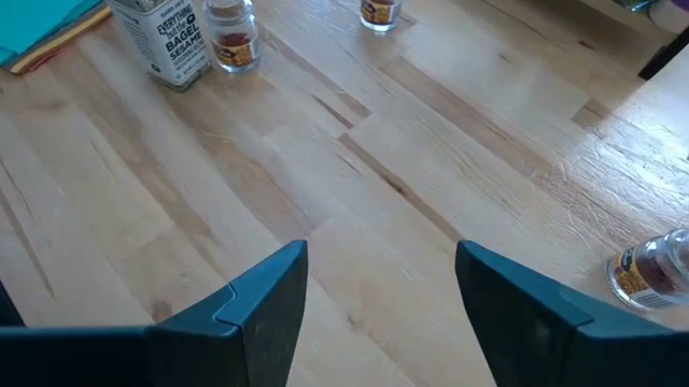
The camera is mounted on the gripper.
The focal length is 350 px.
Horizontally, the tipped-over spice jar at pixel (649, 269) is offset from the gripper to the right.
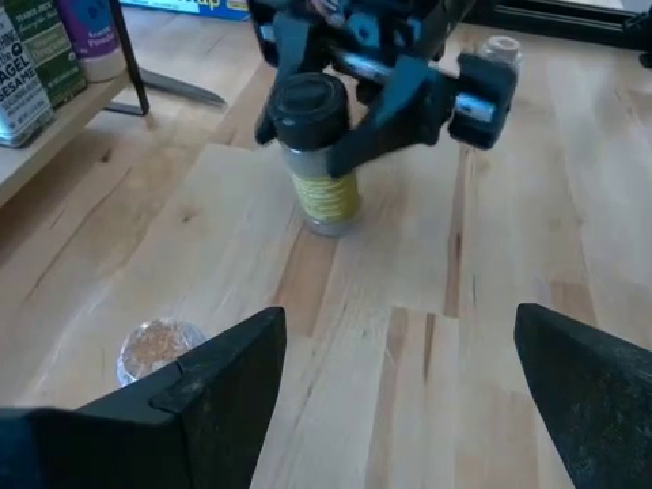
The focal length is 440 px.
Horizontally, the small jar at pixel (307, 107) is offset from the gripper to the left.
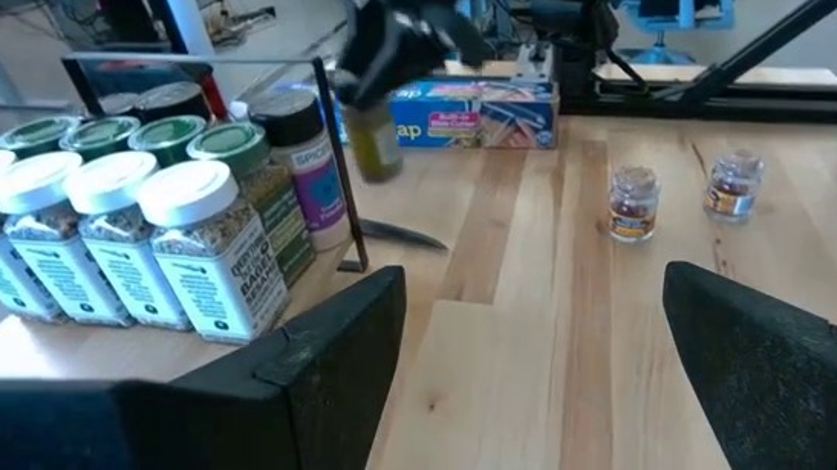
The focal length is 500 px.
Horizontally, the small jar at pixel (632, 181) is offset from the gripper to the right.
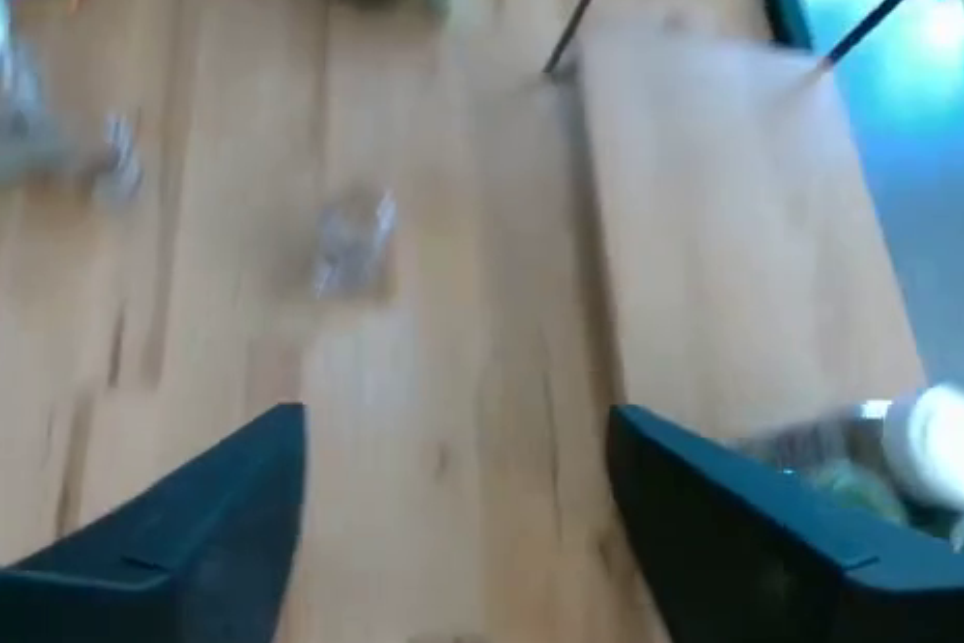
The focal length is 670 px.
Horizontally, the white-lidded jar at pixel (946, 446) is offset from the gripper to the right.
